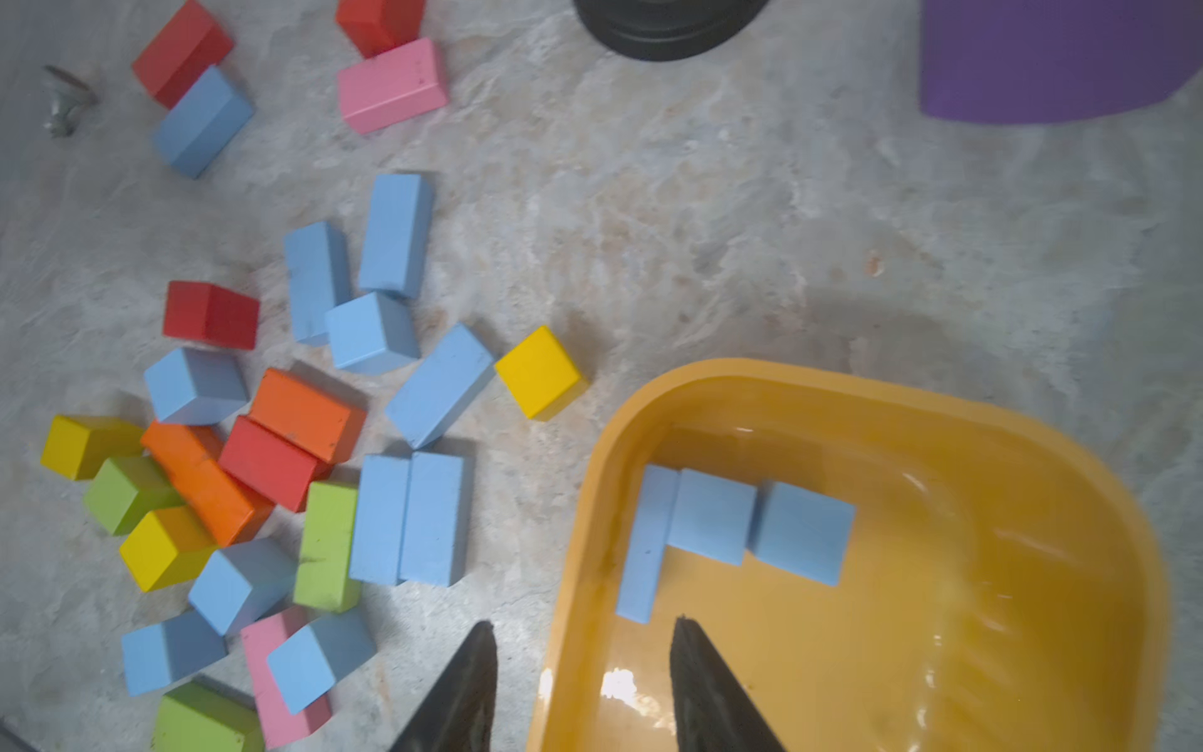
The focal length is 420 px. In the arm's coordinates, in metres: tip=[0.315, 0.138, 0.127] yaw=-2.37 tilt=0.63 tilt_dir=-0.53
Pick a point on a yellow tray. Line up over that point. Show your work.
Yellow tray: pixel (984, 638)
Where the gripper would land: (625, 556)
Offset right in the image ~ 0.136 m
Offset up in the image ~ -0.025 m
Image right, in the arm's axes = (cos(yaw), sin(yaw)) = (cos(-2.37), sin(-2.37)) = (-0.717, -0.697)
Image up, in the arm's axes = (-sin(yaw), cos(yaw)) = (0.697, -0.717)
Move = offset right * image right + offset up * image up = 0.136 * (-0.717, -0.697) + (-0.025) * (0.697, -0.717) = (-0.115, -0.077) m
New position = tip + move = (0.315, 0.138) + (-0.115, -0.077) = (0.200, 0.061) m
Distance to move = sqrt((-0.115)**2 + (-0.077)**2) = 0.138 m
Lined up already (within 0.02 m)? 0.138 >= 0.02, so no
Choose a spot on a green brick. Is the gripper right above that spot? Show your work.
Green brick: pixel (202, 722)
Where the gripper would land: (625, 556)
Offset right in the image ~ -0.237 m
Offset up in the image ~ -0.097 m
Image right, in the arm's axes = (cos(yaw), sin(yaw)) = (cos(-2.37), sin(-2.37)) = (-0.717, -0.697)
Image up, in the arm's axes = (-sin(yaw), cos(yaw)) = (0.697, -0.717)
Move = offset right * image right + offset up * image up = -0.237 * (-0.717, -0.697) + (-0.097) * (0.697, -0.717) = (0.102, 0.235) m
New position = tip + move = (0.315, 0.138) + (0.102, 0.235) = (0.417, 0.373) m
Distance to move = sqrt(0.102**2 + 0.235**2) = 0.256 m
Lined up (within 0.02 m)? 0.256 >= 0.02, so no
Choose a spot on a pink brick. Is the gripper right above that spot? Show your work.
Pink brick: pixel (395, 87)
Where the gripper would land: (625, 556)
Offset right in the image ~ -0.131 m
Offset up in the image ~ 0.234 m
Image right, in the arm's axes = (cos(yaw), sin(yaw)) = (cos(-2.37), sin(-2.37)) = (-0.717, -0.697)
Image up, in the arm's axes = (-sin(yaw), cos(yaw)) = (0.697, -0.717)
Move = offset right * image right + offset up * image up = -0.131 * (-0.717, -0.697) + 0.234 * (0.697, -0.717) = (0.257, -0.076) m
New position = tip + move = (0.315, 0.138) + (0.257, -0.076) = (0.572, 0.062) m
Distance to move = sqrt(0.257**2 + (-0.076)**2) = 0.268 m
Lined up (within 0.02 m)? 0.268 >= 0.02, so no
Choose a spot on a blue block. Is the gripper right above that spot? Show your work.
Blue block: pixel (210, 113)
Where the gripper would land: (625, 556)
Offset right in the image ~ -0.264 m
Offset up in the image ~ 0.242 m
Image right, in the arm's axes = (cos(yaw), sin(yaw)) = (cos(-2.37), sin(-2.37)) = (-0.717, -0.697)
Image up, in the arm's axes = (-sin(yaw), cos(yaw)) = (0.697, -0.717)
Move = offset right * image right + offset up * image up = -0.264 * (-0.717, -0.697) + 0.242 * (0.697, -0.717) = (0.358, 0.010) m
New position = tip + move = (0.315, 0.138) + (0.358, 0.010) = (0.673, 0.148) m
Distance to move = sqrt(0.358**2 + 0.010**2) = 0.358 m
Lined up (within 0.02 m)? 0.358 >= 0.02, so no
